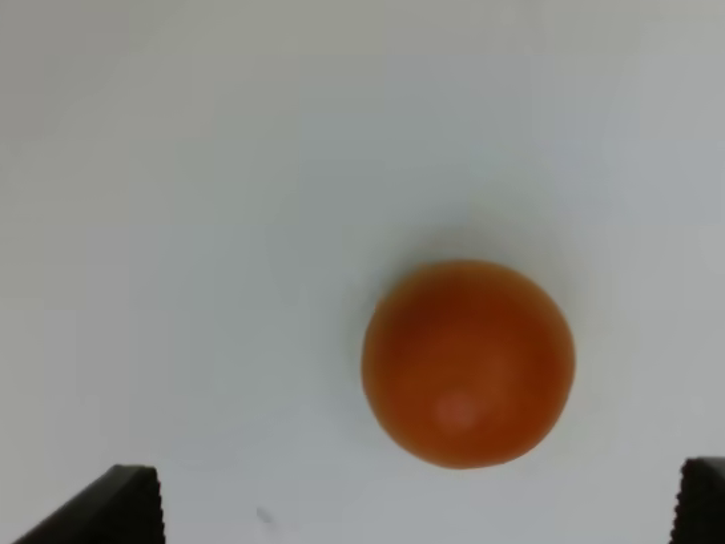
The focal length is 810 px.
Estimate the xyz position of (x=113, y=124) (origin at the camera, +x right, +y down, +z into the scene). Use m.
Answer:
(-0.088, -0.052, 0.292)

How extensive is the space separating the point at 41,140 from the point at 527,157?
172 mm

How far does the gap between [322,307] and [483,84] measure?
0.10 metres

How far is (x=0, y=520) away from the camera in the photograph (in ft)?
1.05

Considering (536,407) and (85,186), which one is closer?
(536,407)

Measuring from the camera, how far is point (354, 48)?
27.7 centimetres

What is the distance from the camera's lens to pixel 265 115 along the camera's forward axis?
284mm

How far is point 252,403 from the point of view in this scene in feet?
0.98

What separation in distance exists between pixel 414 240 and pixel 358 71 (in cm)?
6.1

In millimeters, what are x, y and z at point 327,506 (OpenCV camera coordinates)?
(-13, 87, 300)

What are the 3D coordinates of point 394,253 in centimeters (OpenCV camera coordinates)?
(1.1, -0.7, 28.4)

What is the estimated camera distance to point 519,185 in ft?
0.90

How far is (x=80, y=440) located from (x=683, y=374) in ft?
0.72

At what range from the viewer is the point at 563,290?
278 millimetres

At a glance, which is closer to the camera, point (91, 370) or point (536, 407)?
point (536, 407)

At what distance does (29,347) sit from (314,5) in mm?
163

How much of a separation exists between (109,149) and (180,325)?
67 millimetres

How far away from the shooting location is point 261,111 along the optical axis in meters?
0.28

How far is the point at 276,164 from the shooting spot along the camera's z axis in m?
0.29

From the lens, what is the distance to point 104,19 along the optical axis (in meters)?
0.29
